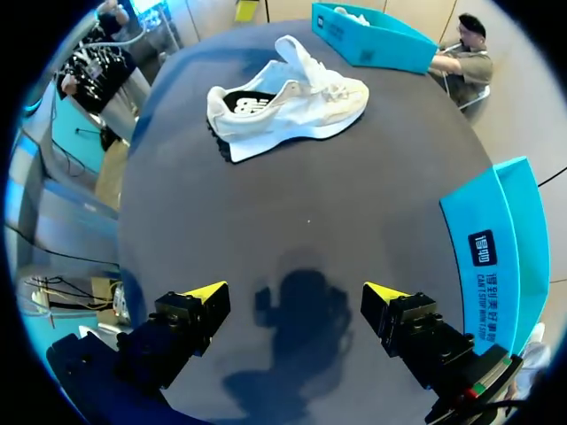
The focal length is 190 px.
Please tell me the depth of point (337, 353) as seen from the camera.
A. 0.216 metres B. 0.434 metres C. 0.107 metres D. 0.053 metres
A
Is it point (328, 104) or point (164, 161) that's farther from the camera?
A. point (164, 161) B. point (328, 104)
A
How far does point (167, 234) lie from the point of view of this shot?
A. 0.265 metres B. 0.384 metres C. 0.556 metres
A
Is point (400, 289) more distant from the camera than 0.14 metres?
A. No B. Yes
B
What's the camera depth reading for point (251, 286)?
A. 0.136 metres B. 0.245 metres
B
